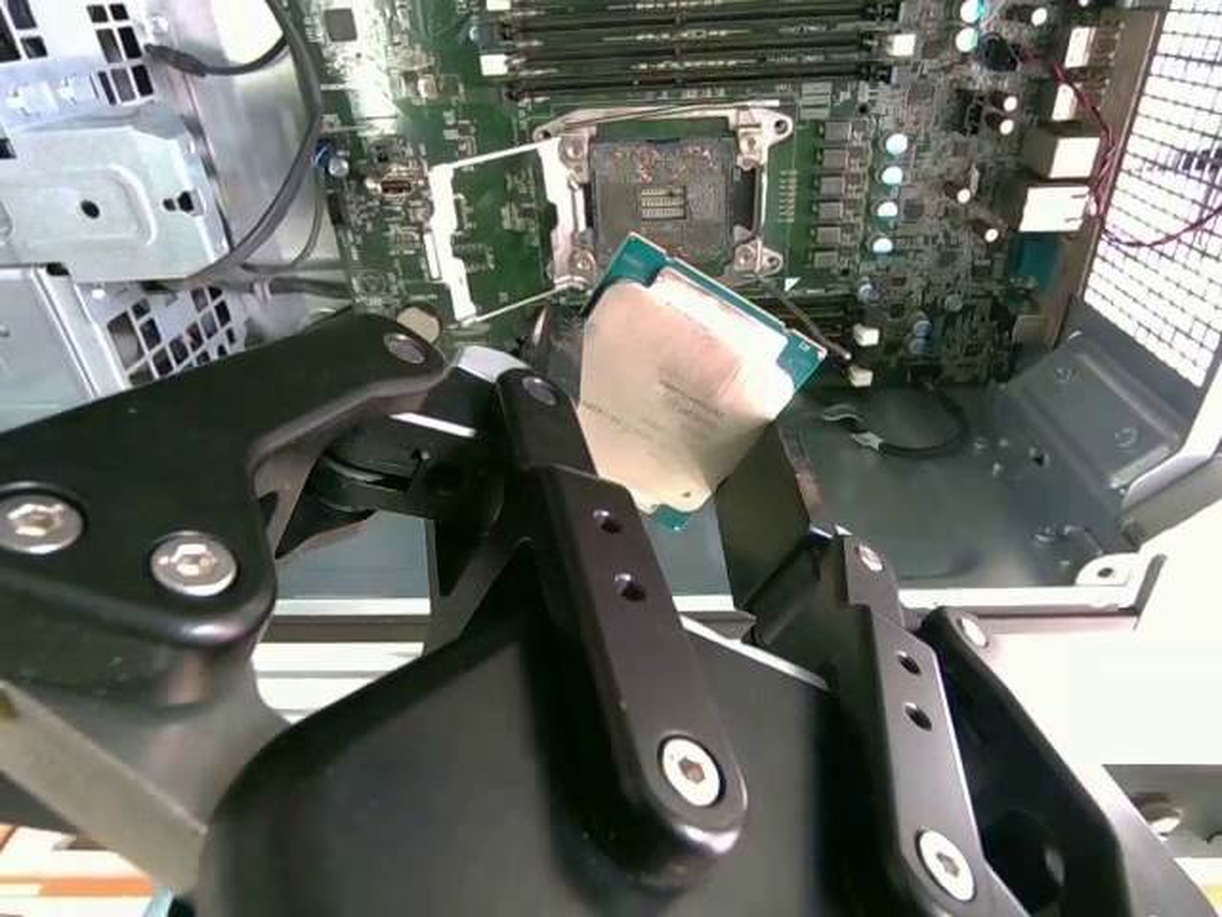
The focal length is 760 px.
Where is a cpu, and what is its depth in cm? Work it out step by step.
Location: (678, 392)
Edge pixels: (583, 335), (753, 441)
Apparent size = √((753 - 583)² + (441 - 335)²) = 200 px
Real size ≈ 4.0 cm
Distance = focal length · real size / apparent size = 760 · 4.0 / 200 = 15.2 cm
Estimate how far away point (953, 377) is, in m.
0.355
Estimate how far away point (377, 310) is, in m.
0.350
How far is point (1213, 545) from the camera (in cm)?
22.0
